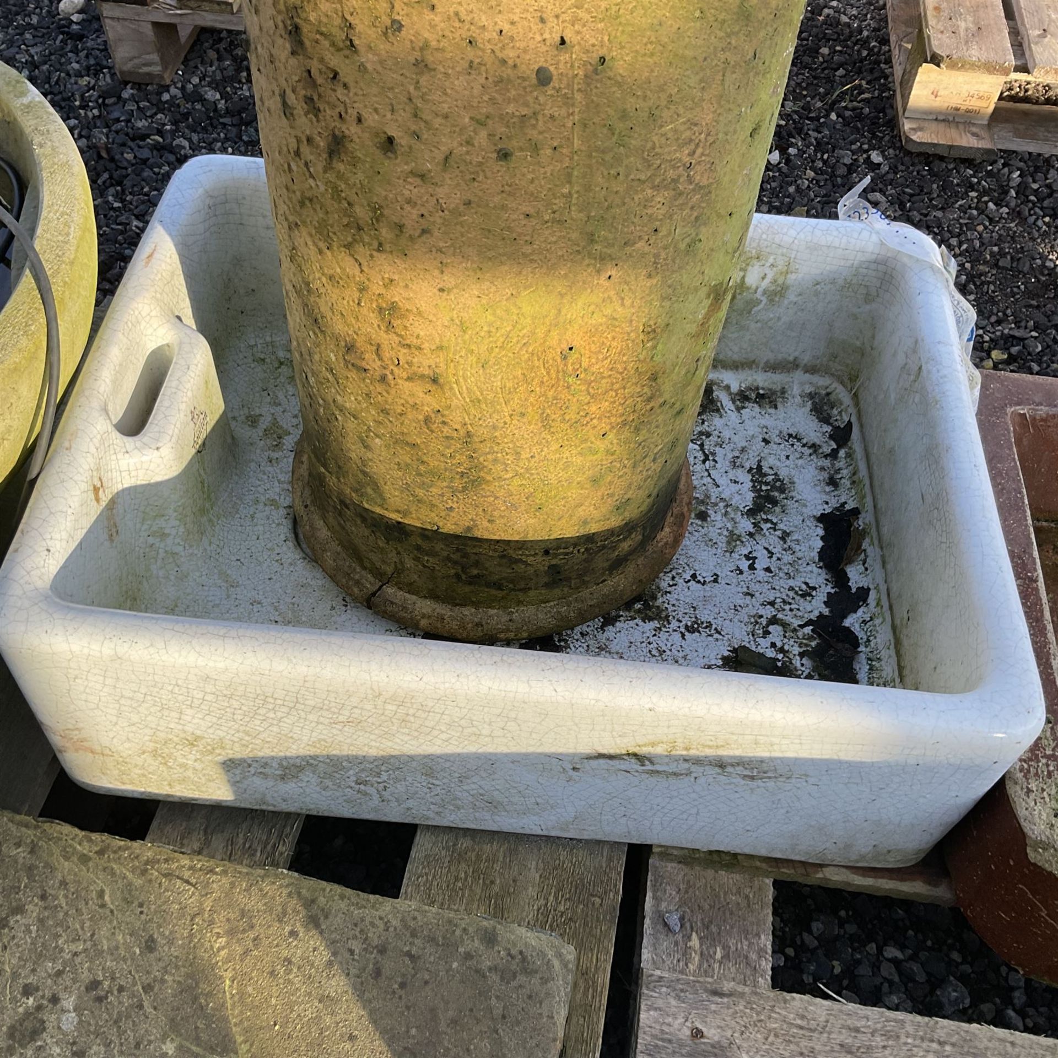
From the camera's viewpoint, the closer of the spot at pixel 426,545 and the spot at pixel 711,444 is the spot at pixel 426,545.
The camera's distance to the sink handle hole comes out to 139 centimetres.
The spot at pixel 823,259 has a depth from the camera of 152 centimetres.
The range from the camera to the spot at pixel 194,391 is 138 centimetres.
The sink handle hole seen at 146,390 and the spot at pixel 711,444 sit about 56 centimetres from each other.
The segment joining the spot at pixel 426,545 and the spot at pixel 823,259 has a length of 52 centimetres.
